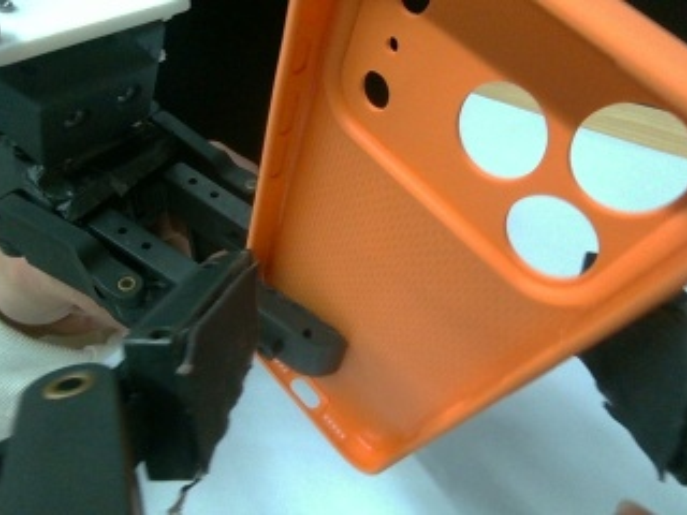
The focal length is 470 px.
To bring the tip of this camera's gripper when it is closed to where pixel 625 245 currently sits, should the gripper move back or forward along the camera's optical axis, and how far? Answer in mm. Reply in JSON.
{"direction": "back", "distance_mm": 32}

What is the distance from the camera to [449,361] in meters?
0.121

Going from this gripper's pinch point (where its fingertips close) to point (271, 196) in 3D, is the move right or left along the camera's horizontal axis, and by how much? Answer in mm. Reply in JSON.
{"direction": "left", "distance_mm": 35}

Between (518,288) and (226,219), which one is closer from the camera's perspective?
(518,288)

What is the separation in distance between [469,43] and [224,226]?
0.123 metres

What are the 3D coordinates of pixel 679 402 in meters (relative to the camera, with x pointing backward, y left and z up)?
(-0.070, -0.053, -0.023)

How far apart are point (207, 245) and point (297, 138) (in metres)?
0.094

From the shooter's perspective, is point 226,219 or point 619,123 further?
point 619,123

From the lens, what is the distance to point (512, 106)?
0.512m

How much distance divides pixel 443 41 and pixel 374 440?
0.424 feet

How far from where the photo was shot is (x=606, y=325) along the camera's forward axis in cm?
8.4

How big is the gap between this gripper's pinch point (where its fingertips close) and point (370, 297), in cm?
2.0

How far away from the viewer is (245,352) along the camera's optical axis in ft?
0.296

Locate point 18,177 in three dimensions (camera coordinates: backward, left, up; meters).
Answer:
(-0.161, 0.109, 0.027)

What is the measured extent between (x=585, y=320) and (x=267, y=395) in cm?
25.6

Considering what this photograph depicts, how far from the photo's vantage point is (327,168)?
4.60 inches

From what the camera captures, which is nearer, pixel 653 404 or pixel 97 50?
pixel 653 404

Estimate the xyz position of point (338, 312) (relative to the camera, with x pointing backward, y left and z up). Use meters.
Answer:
(-0.144, 0.001, -0.017)

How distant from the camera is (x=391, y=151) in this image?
103 mm

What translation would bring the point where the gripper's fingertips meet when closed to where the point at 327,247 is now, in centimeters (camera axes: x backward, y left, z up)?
(-2.0, 1.9, 0.9)

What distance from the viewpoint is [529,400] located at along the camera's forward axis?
10.06 inches

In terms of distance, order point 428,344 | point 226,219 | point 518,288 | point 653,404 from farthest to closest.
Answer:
1. point 226,219
2. point 428,344
3. point 518,288
4. point 653,404

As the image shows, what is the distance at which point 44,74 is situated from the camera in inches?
5.74

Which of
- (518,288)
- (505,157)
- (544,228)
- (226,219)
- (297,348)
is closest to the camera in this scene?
(518,288)

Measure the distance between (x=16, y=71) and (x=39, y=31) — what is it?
2.0 cm

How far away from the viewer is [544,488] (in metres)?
0.221

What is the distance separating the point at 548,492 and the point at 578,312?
17.4 centimetres
